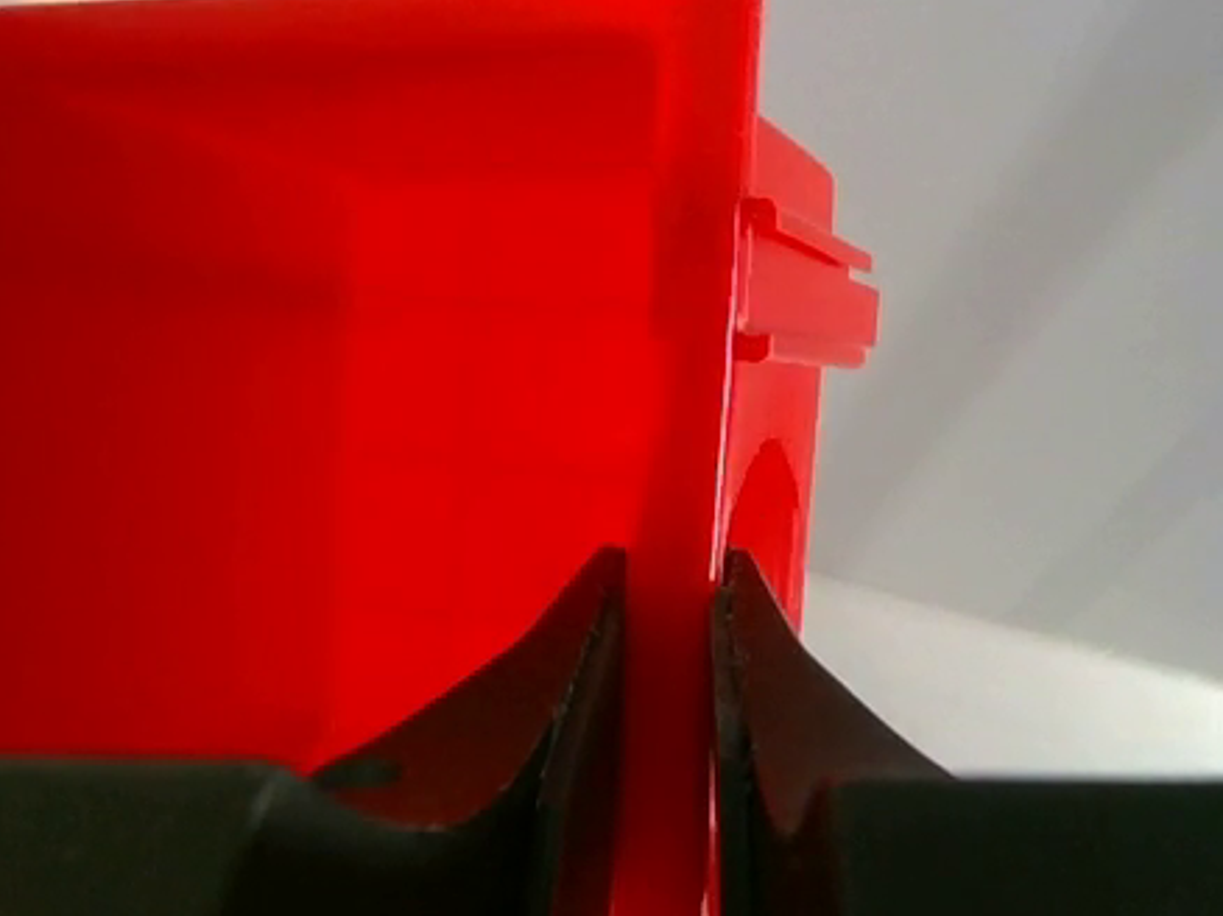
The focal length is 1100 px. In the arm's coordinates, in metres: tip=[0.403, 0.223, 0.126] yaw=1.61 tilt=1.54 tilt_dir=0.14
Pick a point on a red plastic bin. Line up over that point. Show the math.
Red plastic bin: at (328, 319)
Spot straight below the gripper: left of the picture
Offset right in the picture ≈ -0.009 m, after correcting for the viewing angle (in raw pixels, the point is right of the landing spot)
Offset up in the picture ≈ -0.043 m
Picture right, in the arm's axes = (cos(yaw), sin(yaw)) = (cos(1.61), sin(1.61)) = (-0.039, 0.999)
Picture up, in the arm's axes = (-sin(yaw), cos(yaw)) = (-0.999, -0.039)
Move = offset right × picture right + offset up × picture up = -0.009 × (-0.039, 0.999) + (-0.043) × (-0.999, -0.039) = (0.043, -0.007) m
Goal = tip + move = (0.403, 0.223) + (0.043, -0.007) = (0.446, 0.216) m
Distance to move = √(0.043² + (-0.007)²) = 0.044 m
Lined up before moving (within 0.02 m)? 0.044 ≥ 0.02, so no
